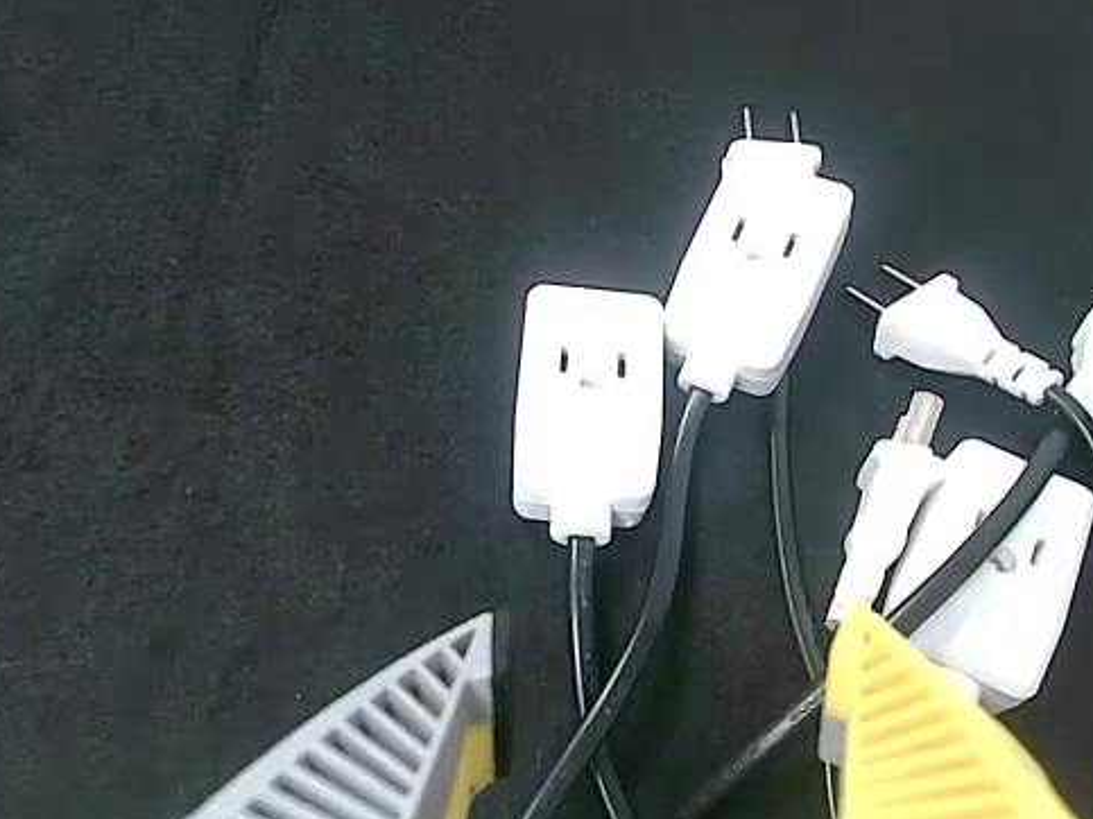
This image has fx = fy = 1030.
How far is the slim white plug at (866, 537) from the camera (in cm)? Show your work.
Physical span ≈ 5.2 cm
Endpoints: (826, 617), (939, 398)
Span in pixels = √((939 − 826)² + (617 − 398)²) = 246 px
Depth = focal length × physical span ÷ span in pixels = 1030 × 5.2 ÷ 246 = 21.8 cm
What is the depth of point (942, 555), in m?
0.20
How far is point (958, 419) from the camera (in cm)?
23.8
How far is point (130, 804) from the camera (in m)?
0.18
